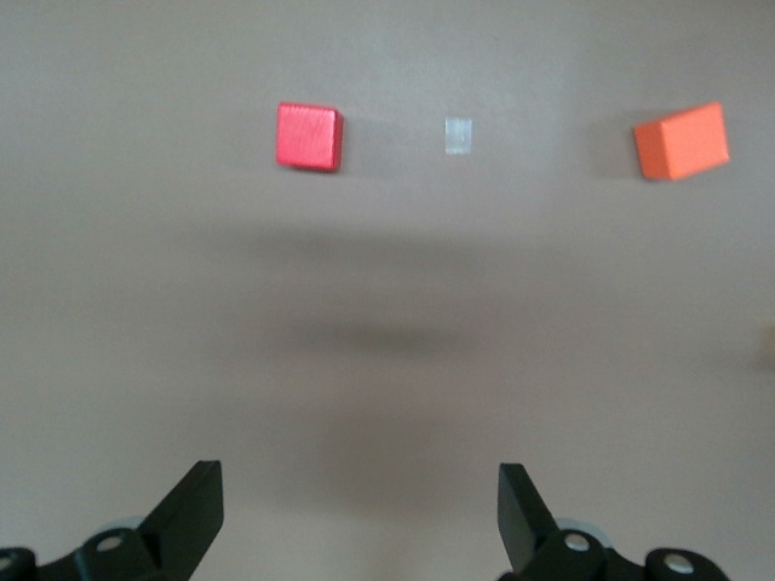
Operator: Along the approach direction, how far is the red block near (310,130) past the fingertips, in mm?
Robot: approximately 241 millimeters
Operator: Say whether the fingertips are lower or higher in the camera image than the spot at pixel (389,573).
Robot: higher
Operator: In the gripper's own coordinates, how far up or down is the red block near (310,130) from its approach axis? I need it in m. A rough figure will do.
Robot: up 0.18 meters
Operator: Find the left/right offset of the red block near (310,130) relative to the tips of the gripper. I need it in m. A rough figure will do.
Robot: left 0.06 meters
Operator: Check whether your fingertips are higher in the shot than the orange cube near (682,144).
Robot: no
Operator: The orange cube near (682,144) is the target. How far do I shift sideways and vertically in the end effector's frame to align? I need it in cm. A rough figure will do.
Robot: right 25 centimeters and up 17 centimeters
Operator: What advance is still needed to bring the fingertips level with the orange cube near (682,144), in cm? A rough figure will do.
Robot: approximately 24 centimeters
